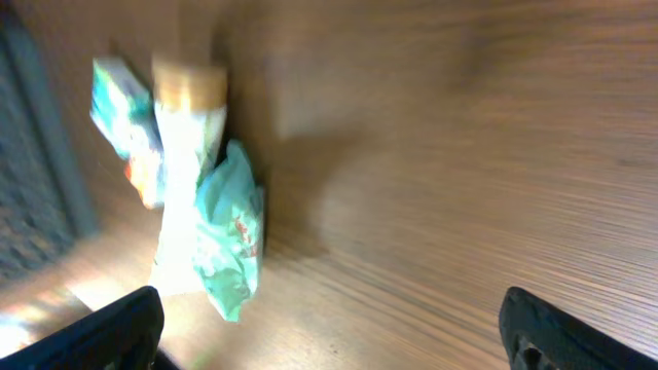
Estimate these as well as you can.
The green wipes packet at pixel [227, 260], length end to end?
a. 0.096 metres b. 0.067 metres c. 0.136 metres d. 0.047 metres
c
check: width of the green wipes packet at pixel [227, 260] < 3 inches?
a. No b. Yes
b
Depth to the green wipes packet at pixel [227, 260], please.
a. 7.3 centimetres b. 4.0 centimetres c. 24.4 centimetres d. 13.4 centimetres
c
